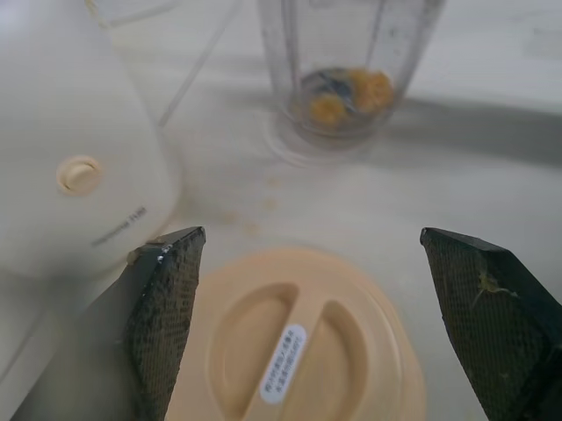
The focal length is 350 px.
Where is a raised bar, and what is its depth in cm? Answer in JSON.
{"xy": [291, 352], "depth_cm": 17.7}
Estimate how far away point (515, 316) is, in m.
0.062
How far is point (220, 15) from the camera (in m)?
0.414
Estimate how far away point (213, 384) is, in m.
0.175
